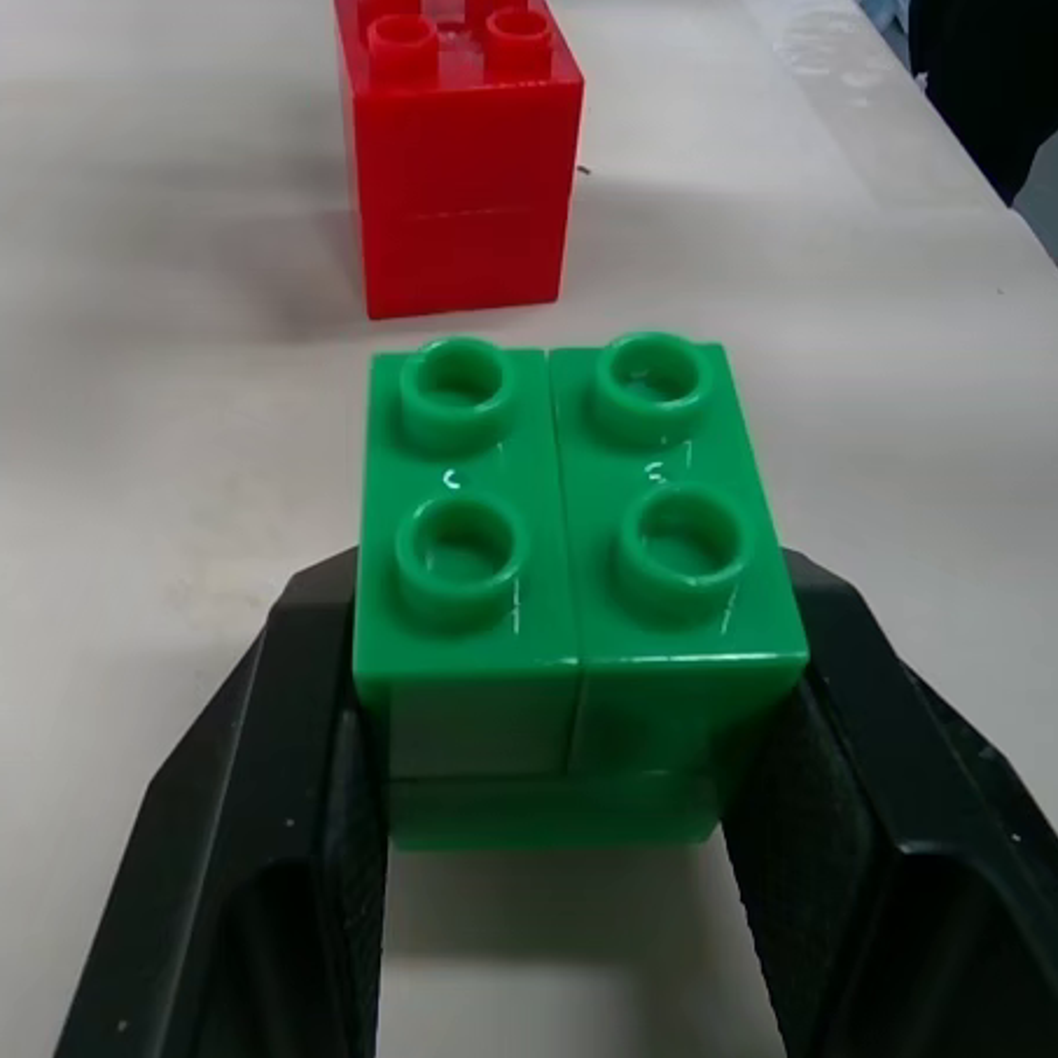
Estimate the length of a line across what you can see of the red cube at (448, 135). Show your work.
True size ≈ 3.1 cm
Edges: (349, 144), (577, 124)
Apparent size = √((577 − 349)² + (144 − 124)²) = 229 px
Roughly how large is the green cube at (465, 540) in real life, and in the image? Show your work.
True size ≈ 3.8 cm
Edges: (465, 339), (465, 776)
Apparent size = 776 − 339 = 437 px
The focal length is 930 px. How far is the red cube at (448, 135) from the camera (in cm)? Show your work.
Depth = focal length × true size / apparent size = 930 × 3.1 / 229 = 12.6 cm
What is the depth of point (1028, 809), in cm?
6.1
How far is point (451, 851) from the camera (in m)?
0.083
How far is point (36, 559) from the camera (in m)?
0.114
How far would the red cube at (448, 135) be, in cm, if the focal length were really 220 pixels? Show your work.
Depth = focal length × true size / apparent size = 220 × 3.1 / 229 = 3.0 cm
